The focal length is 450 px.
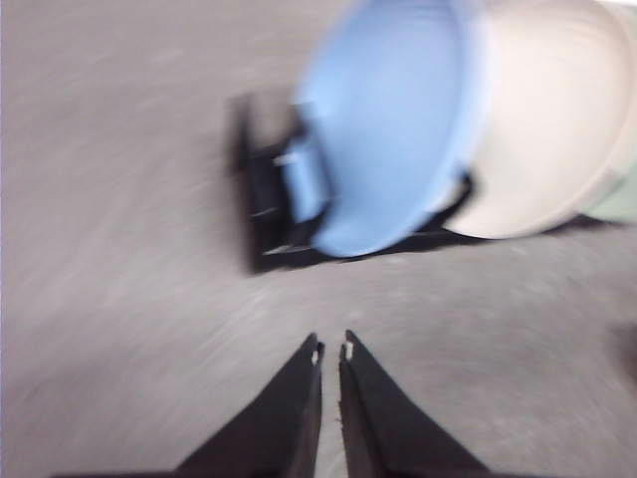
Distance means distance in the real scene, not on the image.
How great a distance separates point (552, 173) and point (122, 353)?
13.43 inches

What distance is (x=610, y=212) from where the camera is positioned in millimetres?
422

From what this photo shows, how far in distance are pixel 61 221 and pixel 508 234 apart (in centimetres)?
35.4

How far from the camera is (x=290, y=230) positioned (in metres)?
0.360

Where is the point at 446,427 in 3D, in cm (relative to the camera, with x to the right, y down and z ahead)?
(8.1, 13.3, 31.9)

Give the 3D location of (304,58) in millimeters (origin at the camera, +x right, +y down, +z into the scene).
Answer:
(-33, -217, 547)

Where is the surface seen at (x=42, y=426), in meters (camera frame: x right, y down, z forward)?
(-0.174, 0.114, 0.273)

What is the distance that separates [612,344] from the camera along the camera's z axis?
389 mm

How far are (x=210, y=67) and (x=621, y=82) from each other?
15.43 inches

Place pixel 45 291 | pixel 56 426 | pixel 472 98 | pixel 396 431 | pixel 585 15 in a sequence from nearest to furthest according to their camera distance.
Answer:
pixel 396 431 < pixel 472 98 < pixel 56 426 < pixel 45 291 < pixel 585 15

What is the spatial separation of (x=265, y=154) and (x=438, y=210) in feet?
0.518

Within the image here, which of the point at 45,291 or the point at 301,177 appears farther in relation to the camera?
the point at 301,177

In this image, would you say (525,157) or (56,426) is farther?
(525,157)

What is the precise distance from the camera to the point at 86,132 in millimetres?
412

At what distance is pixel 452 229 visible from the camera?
0.394 meters

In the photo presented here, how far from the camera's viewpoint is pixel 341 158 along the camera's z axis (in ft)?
1.259

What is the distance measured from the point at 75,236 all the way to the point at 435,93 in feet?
0.935

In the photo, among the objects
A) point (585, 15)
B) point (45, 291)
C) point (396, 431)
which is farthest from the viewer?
point (585, 15)

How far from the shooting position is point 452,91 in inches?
10.65

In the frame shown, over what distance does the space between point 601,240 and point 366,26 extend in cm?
31.7

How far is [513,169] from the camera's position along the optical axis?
0.380 meters

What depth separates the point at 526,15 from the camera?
0.380m

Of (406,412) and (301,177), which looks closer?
(406,412)
